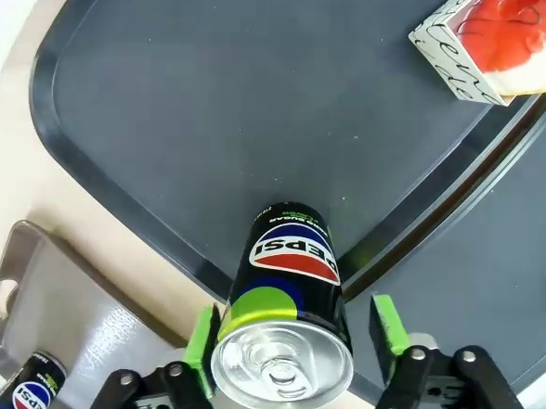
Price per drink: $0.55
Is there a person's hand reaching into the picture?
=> No, there isn't.
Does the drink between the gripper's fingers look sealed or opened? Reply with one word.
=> Sealed
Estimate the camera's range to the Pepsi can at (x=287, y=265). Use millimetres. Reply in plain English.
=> Roughly 125mm from the viewpoint.
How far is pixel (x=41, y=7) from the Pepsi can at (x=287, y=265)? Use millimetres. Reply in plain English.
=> Just about 242mm.
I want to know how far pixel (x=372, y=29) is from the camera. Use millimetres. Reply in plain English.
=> Around 169mm.
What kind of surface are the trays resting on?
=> They are resting on a pale beige surface.
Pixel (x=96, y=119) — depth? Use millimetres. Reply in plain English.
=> Approximately 196mm.
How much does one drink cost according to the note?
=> One drink costs $0.55.
